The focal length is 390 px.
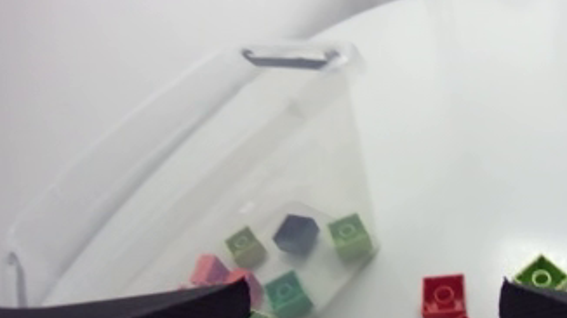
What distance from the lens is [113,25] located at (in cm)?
59.2

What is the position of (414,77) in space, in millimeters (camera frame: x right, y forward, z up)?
(188, 547, 123)

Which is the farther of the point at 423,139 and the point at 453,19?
the point at 453,19

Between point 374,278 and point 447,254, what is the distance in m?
0.065

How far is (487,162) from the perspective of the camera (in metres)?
0.355

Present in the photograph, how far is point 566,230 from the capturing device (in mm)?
257

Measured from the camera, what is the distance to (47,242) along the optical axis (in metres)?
0.295

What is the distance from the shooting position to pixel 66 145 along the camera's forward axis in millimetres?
558

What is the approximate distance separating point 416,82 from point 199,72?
0.317 meters

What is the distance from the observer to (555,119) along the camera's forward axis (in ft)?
1.179

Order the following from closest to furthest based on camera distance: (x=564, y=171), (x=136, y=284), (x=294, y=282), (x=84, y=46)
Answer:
(x=136, y=284) → (x=294, y=282) → (x=564, y=171) → (x=84, y=46)

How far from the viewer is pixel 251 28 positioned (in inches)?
31.65

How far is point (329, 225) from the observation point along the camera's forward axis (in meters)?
0.278

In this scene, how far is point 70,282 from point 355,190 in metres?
0.264

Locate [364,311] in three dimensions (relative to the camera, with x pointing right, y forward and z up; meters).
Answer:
(0.061, 0.290, -0.121)

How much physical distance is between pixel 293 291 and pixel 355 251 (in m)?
0.067

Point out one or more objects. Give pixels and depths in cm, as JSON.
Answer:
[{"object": "container", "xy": [164, 150], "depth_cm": 35.4}]

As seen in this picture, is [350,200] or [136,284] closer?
[136,284]
